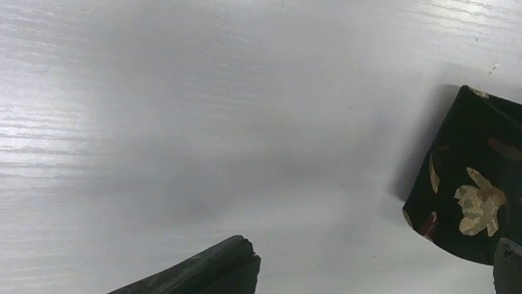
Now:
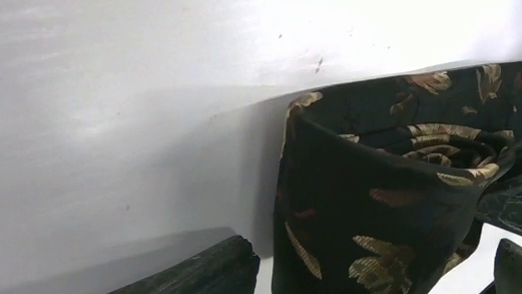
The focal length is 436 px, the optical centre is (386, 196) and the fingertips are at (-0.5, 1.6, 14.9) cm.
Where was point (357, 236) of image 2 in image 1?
[469, 167]
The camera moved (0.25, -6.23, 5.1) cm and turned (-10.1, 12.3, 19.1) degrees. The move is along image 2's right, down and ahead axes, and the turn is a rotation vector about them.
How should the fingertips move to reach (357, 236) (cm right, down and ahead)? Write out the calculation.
Same point in image 1: (469, 167)
Lens distortion: small
With the camera's turn undone = (469, 167) rotated by (10.1, -12.3, -19.1) degrees = (350, 80)
Disparity in y = 80 - 236 = -156 px
Pixels from centre = 80 - 196 = -116 px
Depth = (focal length × move down - pixels from centre × move ahead) / disparity = (436 × (-6.23) - (-116) × 5.1) / (-156) = (-2716.28 - (-591.6)) / (-156) = -2124.68 / (-156) = 13.6 cm
Right of the camera = (x - centre x) × depth / focal length = (357 - 386) × 13.6 / 436 = -0.9 cm
Down from the camera = (y - centre y) × depth / focal length = (236 - 196) × 13.6 / 436 = 1.2 cm
Offset = (right, down, depth) - fingertips = (-0.9, 1.2, 13.6) - (-0.5, 1.6, 14.9) = (-0.4, -0.4, -1.3) cm
Between the fingers? maybe
